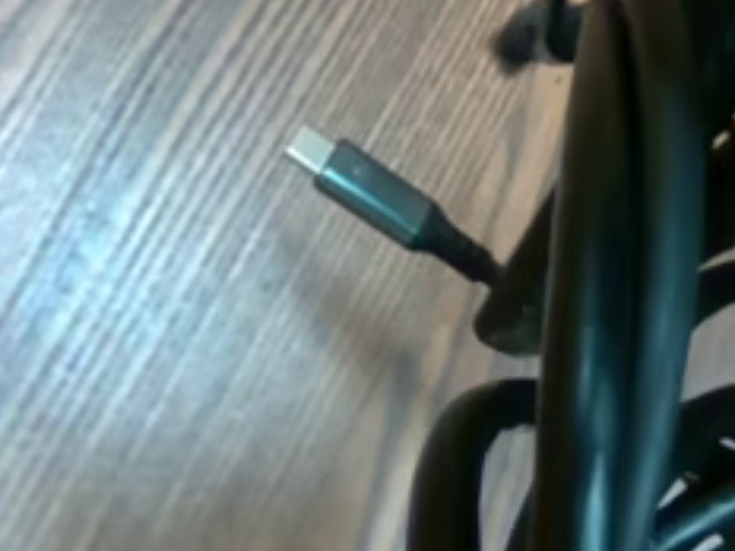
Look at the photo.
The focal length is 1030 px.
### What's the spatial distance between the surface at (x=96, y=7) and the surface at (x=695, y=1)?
roughly 19.6 cm

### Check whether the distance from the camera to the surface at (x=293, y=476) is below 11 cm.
no

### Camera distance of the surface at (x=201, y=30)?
roughly 28.1 cm

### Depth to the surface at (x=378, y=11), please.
roughly 29.0 cm

